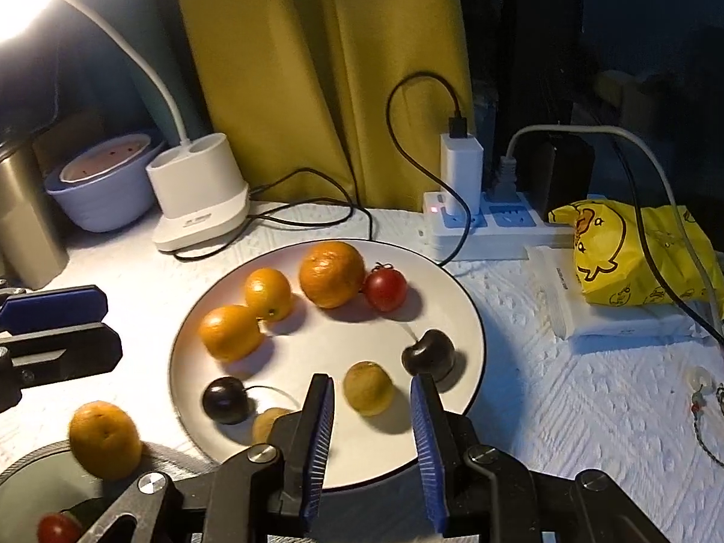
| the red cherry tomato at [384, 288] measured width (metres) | 0.029 |
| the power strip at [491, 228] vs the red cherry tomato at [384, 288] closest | red cherry tomato |
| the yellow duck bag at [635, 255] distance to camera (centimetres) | 18.4 |
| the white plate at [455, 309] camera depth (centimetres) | 21.7 |
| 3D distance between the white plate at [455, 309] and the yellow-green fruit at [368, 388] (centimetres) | 7.6 |
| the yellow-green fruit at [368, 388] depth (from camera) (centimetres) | 17.4 |
